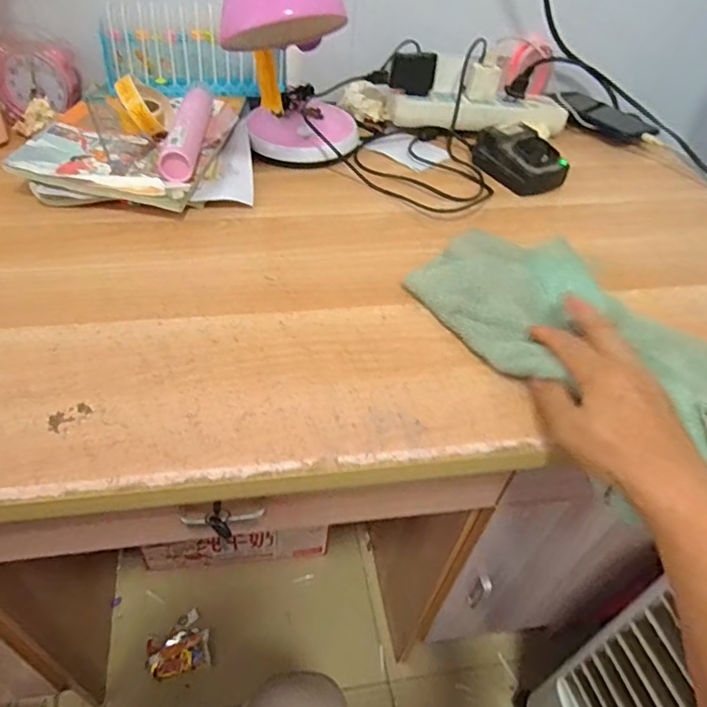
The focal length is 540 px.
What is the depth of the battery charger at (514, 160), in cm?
63.8
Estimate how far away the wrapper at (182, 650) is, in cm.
92.1
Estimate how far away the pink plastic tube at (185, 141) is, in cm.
60.1
